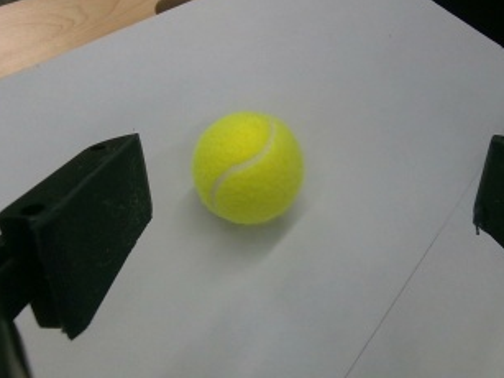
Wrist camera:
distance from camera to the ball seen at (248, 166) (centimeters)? About 18.3 centimeters from the camera.
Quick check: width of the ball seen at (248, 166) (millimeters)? 63 millimeters
